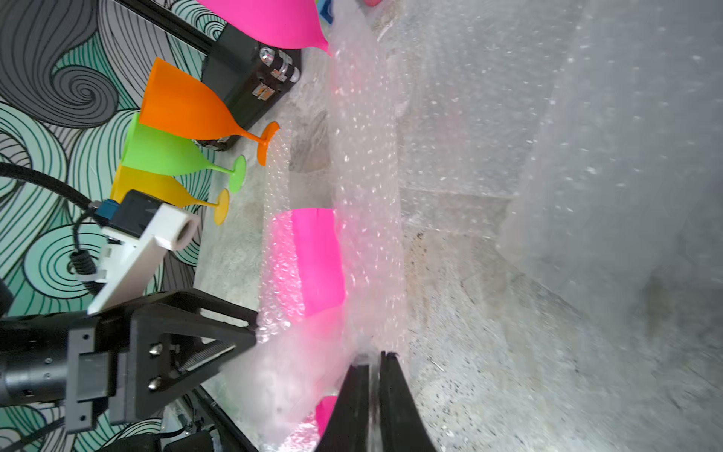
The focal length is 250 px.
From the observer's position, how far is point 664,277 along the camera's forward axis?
0.131 meters

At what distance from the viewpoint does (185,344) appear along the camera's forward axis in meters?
0.194

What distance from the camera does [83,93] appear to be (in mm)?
526

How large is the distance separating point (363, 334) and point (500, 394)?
0.135m

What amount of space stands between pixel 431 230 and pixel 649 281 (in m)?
0.127

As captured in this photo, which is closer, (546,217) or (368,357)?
(368,357)

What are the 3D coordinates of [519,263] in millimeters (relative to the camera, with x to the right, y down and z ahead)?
(104, 25, 172)

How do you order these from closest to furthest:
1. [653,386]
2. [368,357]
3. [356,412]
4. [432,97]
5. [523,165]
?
1. [356,412]
2. [368,357]
3. [653,386]
4. [523,165]
5. [432,97]

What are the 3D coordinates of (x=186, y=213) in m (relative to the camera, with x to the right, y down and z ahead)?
(-0.143, -0.008, 0.203)

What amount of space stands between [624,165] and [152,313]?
308mm

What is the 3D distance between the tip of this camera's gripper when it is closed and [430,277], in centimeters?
12.7

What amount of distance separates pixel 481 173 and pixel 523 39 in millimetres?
99

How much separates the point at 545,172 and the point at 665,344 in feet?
0.339

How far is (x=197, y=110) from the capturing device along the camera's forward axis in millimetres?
347

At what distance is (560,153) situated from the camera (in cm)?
16.6

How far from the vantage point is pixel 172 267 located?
24.48 inches

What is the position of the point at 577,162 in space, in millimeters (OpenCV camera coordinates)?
(133, -36, 159)

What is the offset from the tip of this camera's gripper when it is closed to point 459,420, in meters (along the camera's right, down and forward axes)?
(0.066, 0.080, 0.085)

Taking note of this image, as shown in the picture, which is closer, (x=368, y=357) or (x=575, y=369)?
(x=368, y=357)

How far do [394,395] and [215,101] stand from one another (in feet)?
1.398

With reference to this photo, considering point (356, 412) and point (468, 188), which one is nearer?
point (356, 412)

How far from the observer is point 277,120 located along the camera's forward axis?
0.433 m

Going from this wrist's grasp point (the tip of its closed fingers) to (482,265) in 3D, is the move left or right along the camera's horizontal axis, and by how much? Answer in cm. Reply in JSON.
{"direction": "right", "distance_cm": 8.5}

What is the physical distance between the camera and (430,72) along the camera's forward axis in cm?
24.2

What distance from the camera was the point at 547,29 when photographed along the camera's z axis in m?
0.183

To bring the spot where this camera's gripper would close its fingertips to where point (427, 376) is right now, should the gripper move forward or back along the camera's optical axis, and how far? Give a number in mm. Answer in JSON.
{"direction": "forward", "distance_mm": 104}

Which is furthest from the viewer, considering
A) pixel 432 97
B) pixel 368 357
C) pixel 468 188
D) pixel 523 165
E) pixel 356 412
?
pixel 432 97
